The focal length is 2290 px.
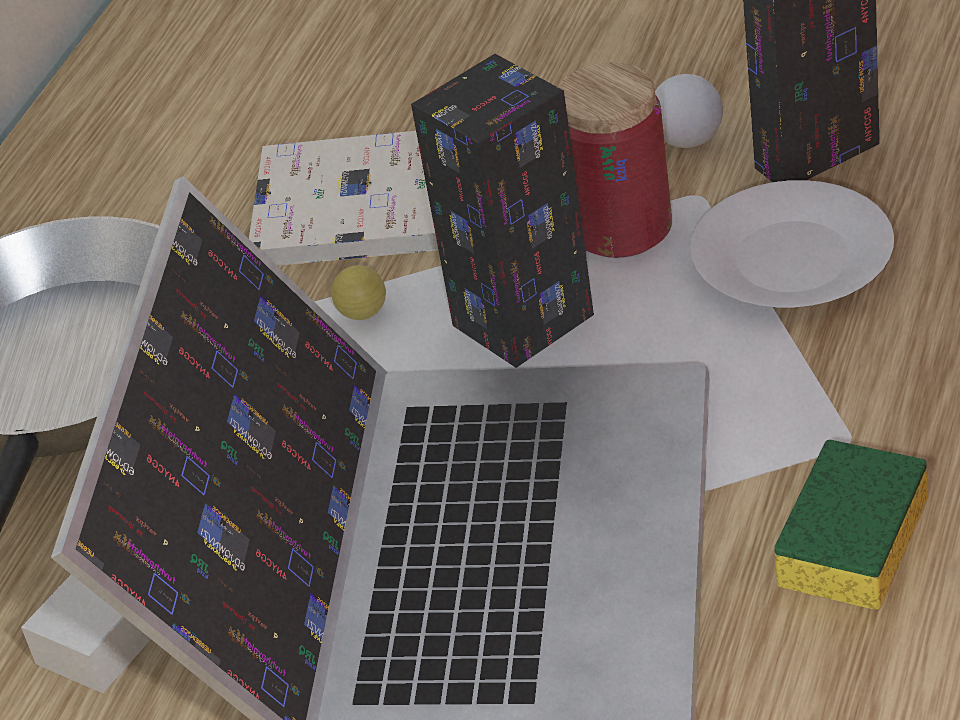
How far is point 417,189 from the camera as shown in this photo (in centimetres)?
175.6

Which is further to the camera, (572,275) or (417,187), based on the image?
(417,187)

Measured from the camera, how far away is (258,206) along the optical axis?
69.57 inches

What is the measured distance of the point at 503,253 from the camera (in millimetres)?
1545

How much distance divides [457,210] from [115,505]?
36.1 cm

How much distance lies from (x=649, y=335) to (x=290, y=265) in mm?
293

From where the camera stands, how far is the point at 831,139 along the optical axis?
1.72 m

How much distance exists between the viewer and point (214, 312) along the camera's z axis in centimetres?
147.0

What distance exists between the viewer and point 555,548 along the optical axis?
57.35 inches

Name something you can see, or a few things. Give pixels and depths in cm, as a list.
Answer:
- jar [618, 158]: 162.0 cm
- plate [792, 243]: 166.5 cm

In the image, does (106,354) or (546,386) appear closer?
(546,386)

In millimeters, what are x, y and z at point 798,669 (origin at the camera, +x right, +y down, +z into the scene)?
(191, 186, 1372)

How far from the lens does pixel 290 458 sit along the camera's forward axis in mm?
1469

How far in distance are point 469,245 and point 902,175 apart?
14.24 inches

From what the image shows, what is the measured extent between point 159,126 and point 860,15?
594 millimetres

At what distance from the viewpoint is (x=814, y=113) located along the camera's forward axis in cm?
169.2

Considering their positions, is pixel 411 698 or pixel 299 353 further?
pixel 299 353

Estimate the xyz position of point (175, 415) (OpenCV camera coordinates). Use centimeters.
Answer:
(-18.5, 3.4, 139.1)
